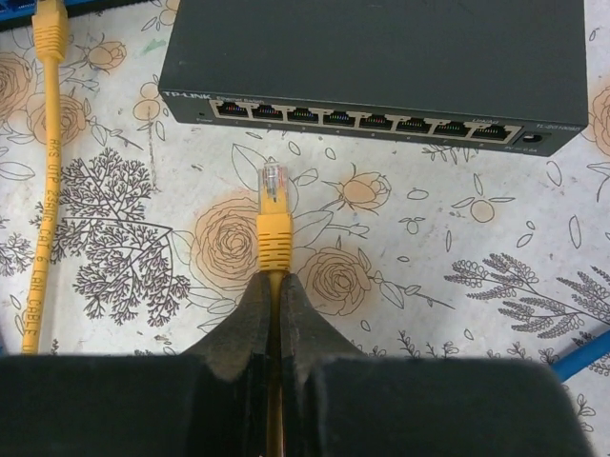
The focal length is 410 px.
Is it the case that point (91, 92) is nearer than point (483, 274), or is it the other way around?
point (483, 274)

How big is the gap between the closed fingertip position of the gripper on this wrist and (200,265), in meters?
0.04

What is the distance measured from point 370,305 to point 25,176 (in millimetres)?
161

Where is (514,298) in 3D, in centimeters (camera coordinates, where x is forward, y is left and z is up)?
(15.8, -7.8, -2.6)

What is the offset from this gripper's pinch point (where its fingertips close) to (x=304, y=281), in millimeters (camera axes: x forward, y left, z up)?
(13, -10, -1)

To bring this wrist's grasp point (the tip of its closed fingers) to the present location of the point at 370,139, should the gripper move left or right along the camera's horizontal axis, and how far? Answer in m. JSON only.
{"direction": "right", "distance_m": 0.038}

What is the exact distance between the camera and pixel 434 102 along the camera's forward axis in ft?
0.50

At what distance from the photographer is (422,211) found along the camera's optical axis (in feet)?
0.55

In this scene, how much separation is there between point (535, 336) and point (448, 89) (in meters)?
0.10

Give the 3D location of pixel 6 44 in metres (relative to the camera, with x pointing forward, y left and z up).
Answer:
(0.198, 0.151, 0.093)

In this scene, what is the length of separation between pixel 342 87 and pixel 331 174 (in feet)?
0.12

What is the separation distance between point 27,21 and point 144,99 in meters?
0.08

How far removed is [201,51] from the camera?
6.38 inches

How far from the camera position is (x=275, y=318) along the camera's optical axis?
0.11 m

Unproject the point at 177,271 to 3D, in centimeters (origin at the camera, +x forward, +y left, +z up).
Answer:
(16.4, 5.2, -1.8)

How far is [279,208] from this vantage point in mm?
145

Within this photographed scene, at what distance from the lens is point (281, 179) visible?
14.9cm

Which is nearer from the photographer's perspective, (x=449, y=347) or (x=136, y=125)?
(x=449, y=347)

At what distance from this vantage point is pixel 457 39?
0.16 meters

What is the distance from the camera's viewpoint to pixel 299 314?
0.10 meters

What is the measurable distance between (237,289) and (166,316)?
30 millimetres

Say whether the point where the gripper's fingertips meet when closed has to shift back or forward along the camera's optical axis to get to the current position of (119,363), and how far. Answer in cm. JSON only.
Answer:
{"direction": "back", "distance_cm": 11.5}

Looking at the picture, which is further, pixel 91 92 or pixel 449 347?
pixel 91 92

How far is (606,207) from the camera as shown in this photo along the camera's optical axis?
167mm

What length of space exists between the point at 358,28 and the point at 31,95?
0.509ft
